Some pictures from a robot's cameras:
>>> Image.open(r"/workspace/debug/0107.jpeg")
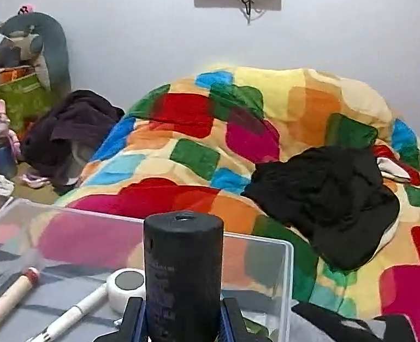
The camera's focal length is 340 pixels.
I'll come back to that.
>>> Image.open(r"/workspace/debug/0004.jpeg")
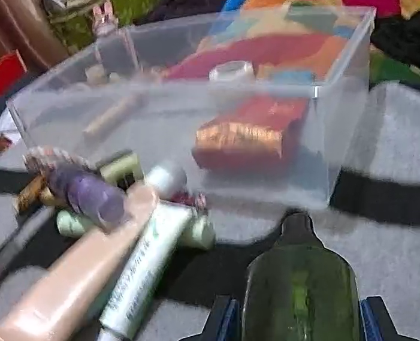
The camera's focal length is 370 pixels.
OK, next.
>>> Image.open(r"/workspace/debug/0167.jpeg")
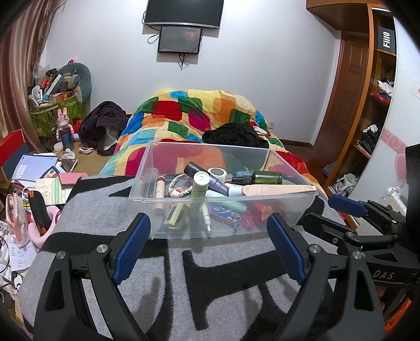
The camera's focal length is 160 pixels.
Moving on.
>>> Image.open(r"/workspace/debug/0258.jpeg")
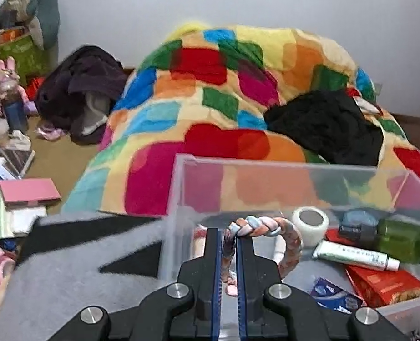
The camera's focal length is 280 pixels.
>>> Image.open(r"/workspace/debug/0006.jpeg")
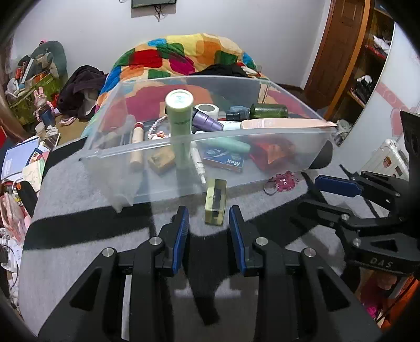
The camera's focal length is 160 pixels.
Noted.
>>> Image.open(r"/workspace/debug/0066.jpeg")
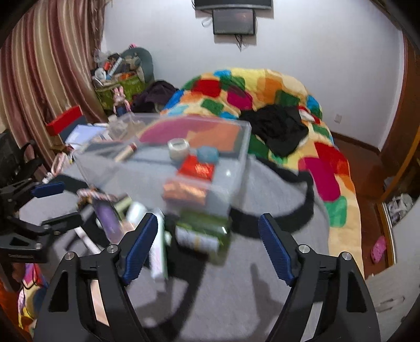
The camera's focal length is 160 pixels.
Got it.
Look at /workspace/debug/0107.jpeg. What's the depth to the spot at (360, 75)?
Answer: 153.4 cm
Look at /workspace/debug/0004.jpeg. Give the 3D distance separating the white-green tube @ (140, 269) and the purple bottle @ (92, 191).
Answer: 5.4 cm
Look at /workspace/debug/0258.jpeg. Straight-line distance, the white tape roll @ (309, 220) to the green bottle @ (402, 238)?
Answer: 9.7 cm
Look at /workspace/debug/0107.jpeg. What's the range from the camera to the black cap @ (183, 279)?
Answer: 9.7 cm
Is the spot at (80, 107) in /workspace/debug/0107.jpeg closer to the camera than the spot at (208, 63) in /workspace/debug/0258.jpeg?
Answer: no
